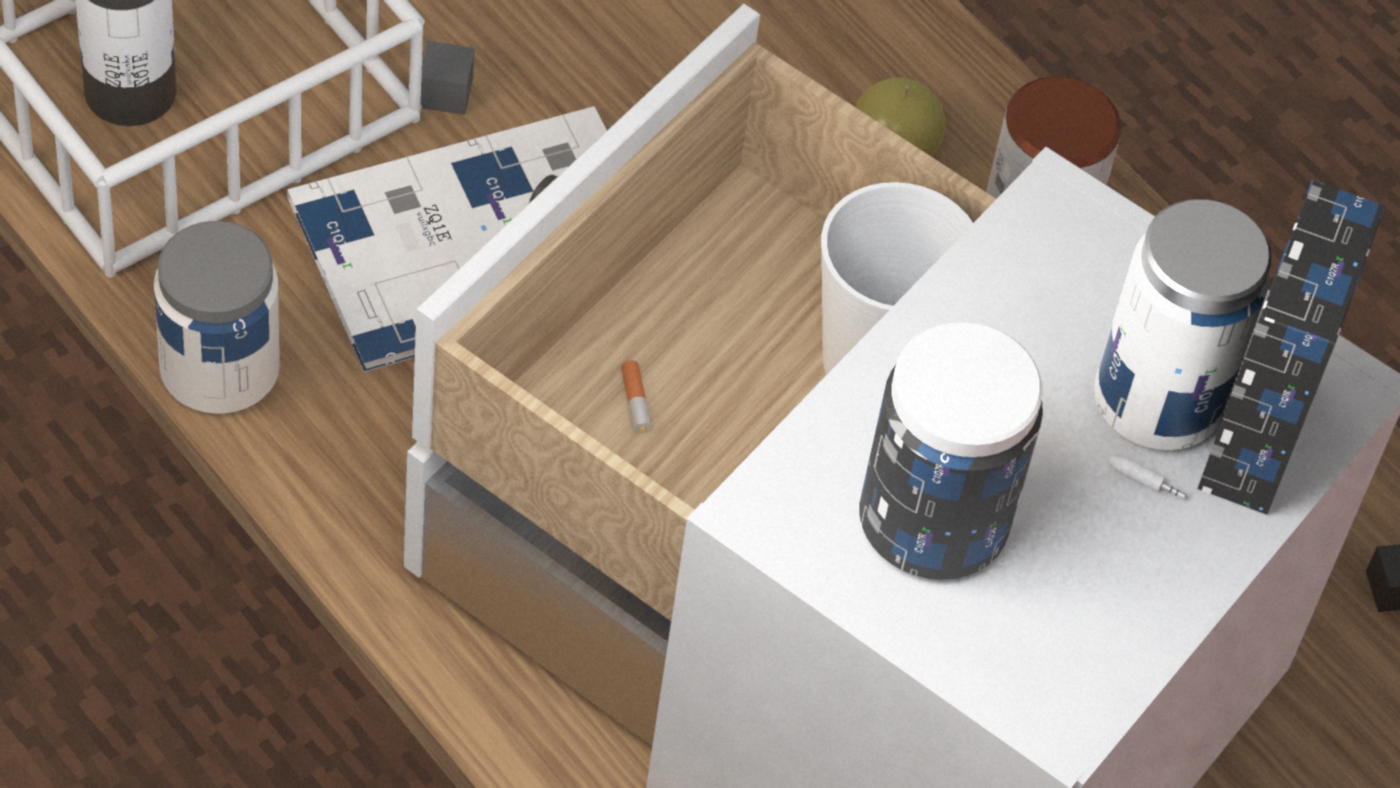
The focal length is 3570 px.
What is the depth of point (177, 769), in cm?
283.1
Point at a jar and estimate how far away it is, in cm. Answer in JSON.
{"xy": [217, 317], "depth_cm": 212.2}
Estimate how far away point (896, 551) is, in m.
1.816
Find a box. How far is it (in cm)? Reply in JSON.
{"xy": [1291, 346], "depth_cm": 175.8}
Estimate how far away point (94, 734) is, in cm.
284.2
